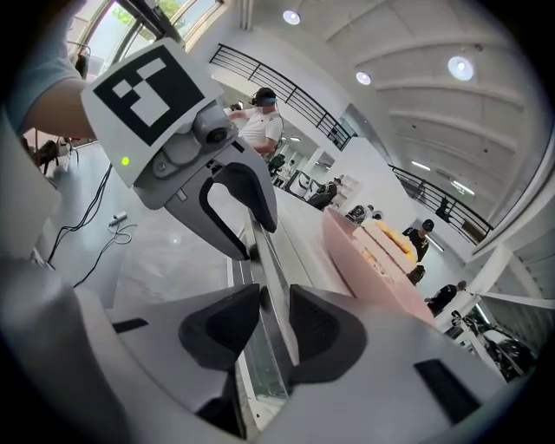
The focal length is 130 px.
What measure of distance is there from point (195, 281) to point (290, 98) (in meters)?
5.546

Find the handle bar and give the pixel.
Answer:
(276, 287)

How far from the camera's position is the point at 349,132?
176.33 inches

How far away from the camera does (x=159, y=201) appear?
0.278 feet

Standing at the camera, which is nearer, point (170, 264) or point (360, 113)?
point (170, 264)

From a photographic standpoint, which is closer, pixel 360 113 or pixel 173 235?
pixel 173 235

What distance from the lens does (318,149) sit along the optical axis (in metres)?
4.738

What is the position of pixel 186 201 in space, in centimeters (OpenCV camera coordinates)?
(-7.5, -1.5, 9.9)

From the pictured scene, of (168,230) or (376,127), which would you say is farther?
(376,127)

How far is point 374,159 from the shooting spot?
3.437 metres

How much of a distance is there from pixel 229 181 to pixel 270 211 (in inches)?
2.58

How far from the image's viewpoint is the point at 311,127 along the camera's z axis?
13.888 feet

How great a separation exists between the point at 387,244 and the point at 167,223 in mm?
539

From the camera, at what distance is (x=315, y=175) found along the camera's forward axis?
211.45 inches

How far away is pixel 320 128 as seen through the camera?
4305 mm

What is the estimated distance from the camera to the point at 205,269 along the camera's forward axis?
31.9cm

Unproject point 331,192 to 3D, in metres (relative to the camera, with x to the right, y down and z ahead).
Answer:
(1.698, -0.807, 3.735)

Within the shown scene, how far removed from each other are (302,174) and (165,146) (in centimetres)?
485.0
